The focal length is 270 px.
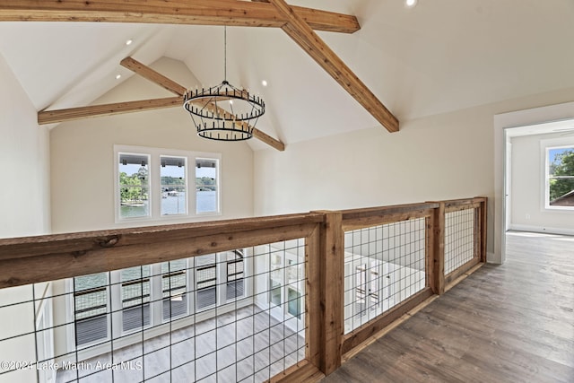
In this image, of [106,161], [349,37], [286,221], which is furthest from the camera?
[106,161]

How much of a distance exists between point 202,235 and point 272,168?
7397 millimetres

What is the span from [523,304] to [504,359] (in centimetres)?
119

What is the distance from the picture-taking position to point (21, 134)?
354 cm

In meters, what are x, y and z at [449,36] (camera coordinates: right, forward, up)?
(2.16, 3.58, 2.06)

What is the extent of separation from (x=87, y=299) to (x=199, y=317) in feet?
8.97

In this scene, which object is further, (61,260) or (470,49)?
(470,49)

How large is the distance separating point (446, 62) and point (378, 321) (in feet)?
12.2

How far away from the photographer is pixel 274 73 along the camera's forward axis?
19.1 ft

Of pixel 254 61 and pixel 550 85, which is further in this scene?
pixel 254 61

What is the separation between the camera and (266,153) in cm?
879

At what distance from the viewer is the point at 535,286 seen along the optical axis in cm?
321

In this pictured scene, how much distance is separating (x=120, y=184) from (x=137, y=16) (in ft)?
17.4

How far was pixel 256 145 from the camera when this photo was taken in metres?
8.98

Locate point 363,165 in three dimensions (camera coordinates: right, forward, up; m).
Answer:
(1.70, 5.96, 0.58)

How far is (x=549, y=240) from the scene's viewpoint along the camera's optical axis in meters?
5.86

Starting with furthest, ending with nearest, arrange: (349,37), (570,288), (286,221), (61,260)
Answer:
(349,37), (570,288), (286,221), (61,260)

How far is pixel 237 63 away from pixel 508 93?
5182mm

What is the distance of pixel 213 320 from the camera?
7500 mm

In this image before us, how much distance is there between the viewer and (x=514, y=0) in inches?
118

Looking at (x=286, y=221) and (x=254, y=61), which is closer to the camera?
(x=286, y=221)

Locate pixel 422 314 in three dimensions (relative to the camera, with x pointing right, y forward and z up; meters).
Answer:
(1.27, 2.53, -1.15)

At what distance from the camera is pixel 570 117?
348cm
